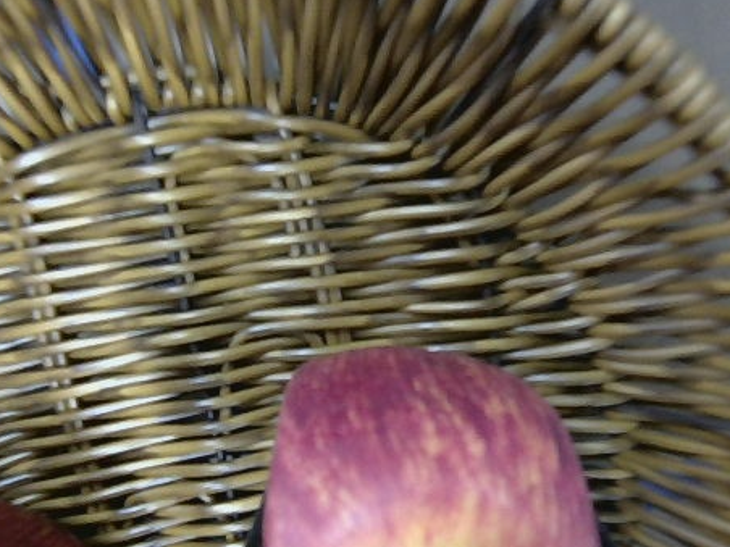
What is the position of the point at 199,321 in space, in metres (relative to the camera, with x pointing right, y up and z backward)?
(-0.039, -0.011, -0.176)

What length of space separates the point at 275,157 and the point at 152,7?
0.133 feet

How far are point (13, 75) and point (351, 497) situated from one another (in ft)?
0.35

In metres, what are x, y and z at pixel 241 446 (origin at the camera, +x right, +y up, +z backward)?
(-0.030, -0.042, -0.181)

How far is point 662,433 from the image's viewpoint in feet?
0.57

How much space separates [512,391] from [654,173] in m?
0.05

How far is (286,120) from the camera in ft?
0.54

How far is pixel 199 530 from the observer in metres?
0.19

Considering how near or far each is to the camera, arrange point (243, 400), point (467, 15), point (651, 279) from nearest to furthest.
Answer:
point (467, 15)
point (651, 279)
point (243, 400)

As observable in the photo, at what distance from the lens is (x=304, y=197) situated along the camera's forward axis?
0.17 meters

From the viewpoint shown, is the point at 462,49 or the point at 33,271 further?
the point at 33,271

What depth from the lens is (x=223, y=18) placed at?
0.476ft

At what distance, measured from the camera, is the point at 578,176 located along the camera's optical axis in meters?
0.15

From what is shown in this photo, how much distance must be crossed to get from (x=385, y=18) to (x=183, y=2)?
0.125 ft

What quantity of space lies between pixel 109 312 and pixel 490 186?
0.09 metres

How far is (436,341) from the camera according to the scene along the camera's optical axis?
0.18 metres

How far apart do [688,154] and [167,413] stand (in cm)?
12.7

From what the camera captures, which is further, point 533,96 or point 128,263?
point 128,263

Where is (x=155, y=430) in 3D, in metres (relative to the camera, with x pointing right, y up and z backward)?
(-0.050, -0.038, -0.181)

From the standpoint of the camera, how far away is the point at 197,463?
0.18 metres

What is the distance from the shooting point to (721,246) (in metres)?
0.14

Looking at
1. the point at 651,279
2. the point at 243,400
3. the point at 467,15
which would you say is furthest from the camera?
the point at 243,400
